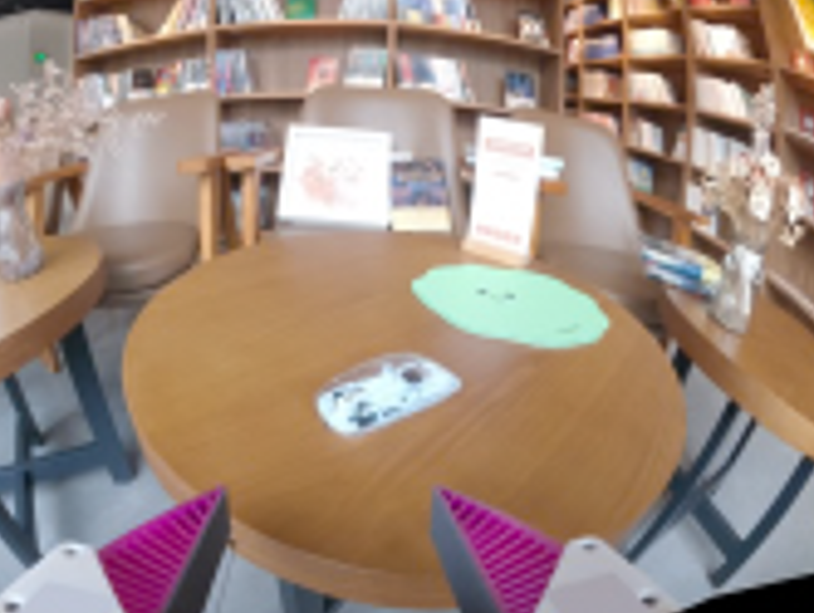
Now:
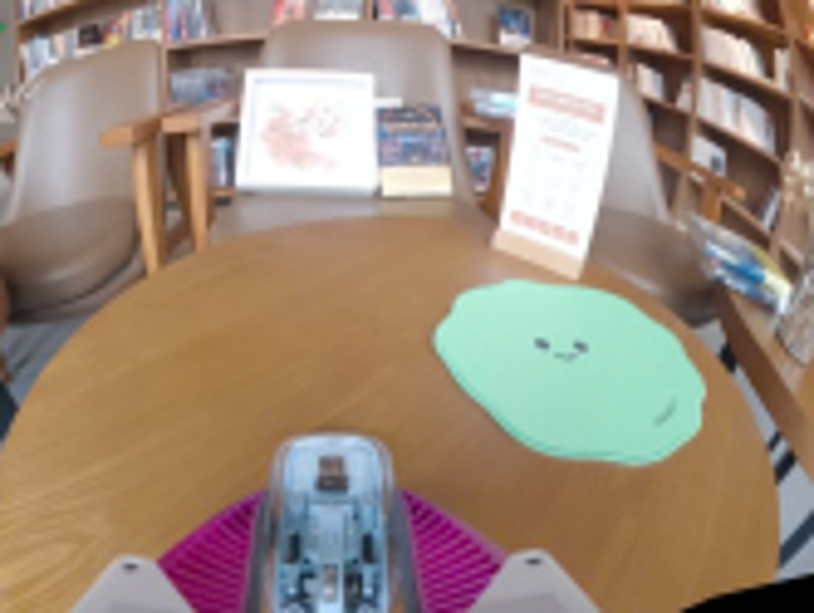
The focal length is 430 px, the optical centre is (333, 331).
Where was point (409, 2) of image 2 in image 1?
[427, 68]
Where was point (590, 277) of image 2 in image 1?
[533, 267]
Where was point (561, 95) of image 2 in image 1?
[506, 142]
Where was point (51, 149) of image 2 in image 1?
[119, 174]
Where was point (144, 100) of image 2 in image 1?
[204, 142]
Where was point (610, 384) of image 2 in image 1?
[527, 313]
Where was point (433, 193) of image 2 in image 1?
[434, 230]
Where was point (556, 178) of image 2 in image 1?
[504, 199]
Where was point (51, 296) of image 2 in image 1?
[124, 284]
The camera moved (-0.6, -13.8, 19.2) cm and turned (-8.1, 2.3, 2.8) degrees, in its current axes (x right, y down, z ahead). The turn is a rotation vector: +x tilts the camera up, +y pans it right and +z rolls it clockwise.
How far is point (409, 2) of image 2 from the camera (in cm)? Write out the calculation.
Same point in image 1: (427, 68)
Lens distortion: too large to triangulate
Depth ≈ 138.7 cm
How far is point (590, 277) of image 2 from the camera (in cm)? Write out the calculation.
Same point in image 1: (533, 267)
Lens distortion: too large to triangulate
Depth ≈ 40.4 cm
